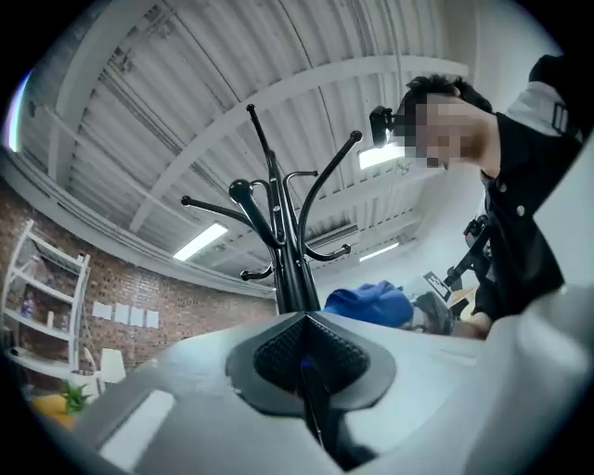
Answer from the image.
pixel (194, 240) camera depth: 1.6 m
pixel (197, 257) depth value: 2.9 m
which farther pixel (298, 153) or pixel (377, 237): pixel (377, 237)
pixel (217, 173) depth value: 1.5 m
